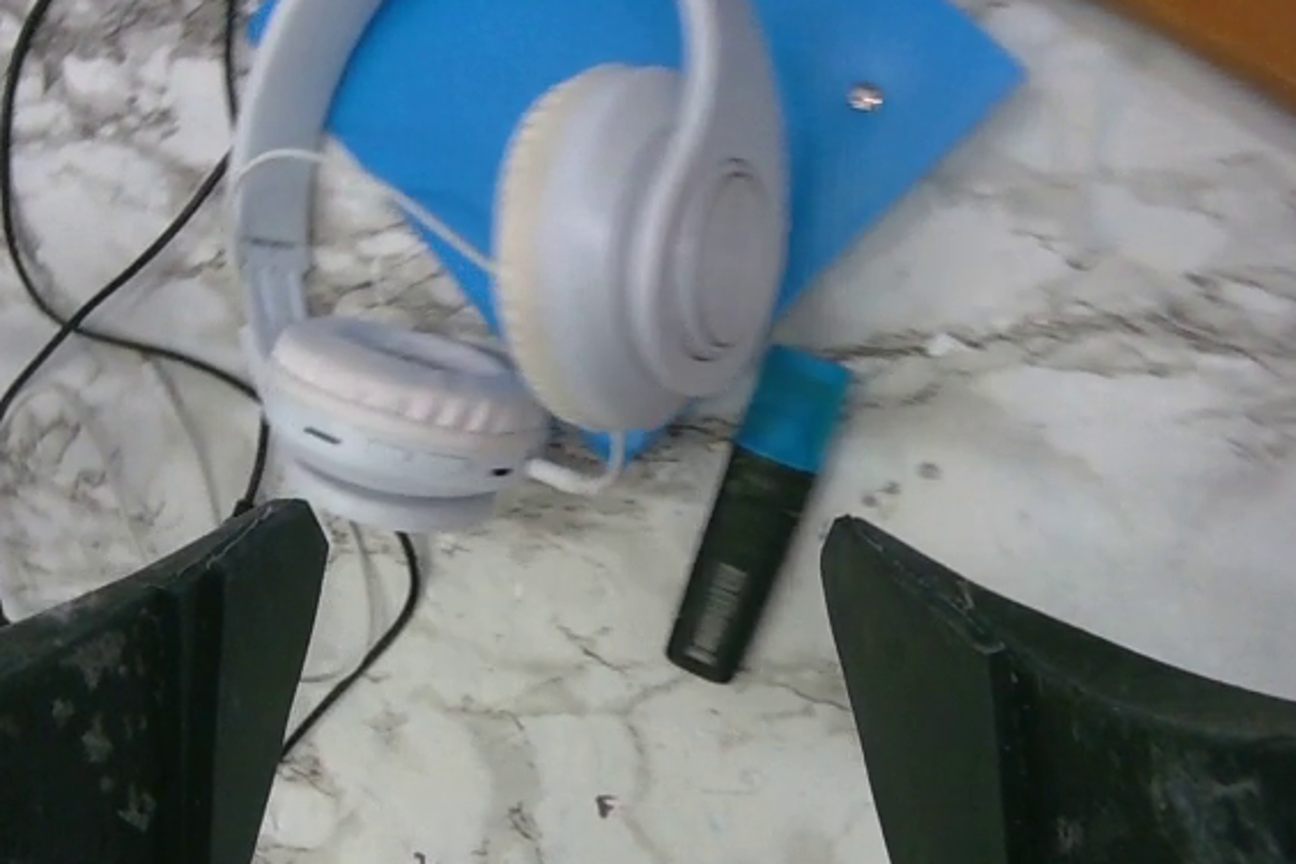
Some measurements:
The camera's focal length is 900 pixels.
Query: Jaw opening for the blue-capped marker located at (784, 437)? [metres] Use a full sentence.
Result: The real width of the blue-capped marker located at (784, 437) is roughly 0.025 metres.
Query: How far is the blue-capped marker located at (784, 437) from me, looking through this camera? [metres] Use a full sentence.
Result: Measured from the camera, the blue-capped marker located at (784, 437) is 0.267 metres away.
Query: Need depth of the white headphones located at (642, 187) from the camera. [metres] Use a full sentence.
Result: In this image, the depth of the white headphones located at (642, 187) is roughly 0.196 metres.
